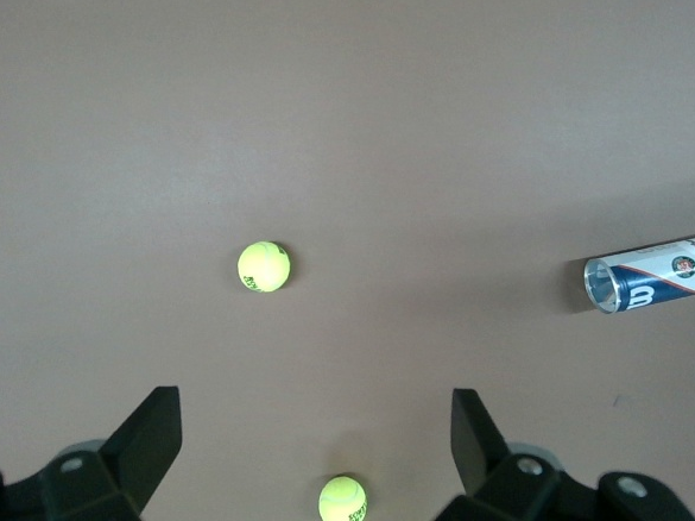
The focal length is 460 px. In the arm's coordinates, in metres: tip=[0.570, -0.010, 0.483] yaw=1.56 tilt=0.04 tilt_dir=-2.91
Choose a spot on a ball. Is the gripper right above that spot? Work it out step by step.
Ball: at (263, 264)
Where the gripper would land: (341, 268)
Gap right in the picture ≈ -0.100 m
Gap up in the picture ≈ 0.013 m
Picture right, in the arm's axes = (cos(yaw), sin(yaw)) = (cos(1.56), sin(1.56)) = (0.011, 1.000)
Picture up, in the arm's axes = (-sin(yaw), cos(yaw)) = (-1.000, 0.011)
Move = gap right × picture right + gap up × picture up = -0.100 × (0.011, 1.000) + 0.013 × (-1.000, 0.011) = (-0.014, -0.100) m
Target = tip + move = (0.570, -0.010) + (-0.014, -0.100) = (0.556, -0.110) m
Length of the move = √((-0.014)² + (-0.100)²) = 0.101 m
Lined up (within 0.02 m)? 0.101 ≥ 0.02, so no
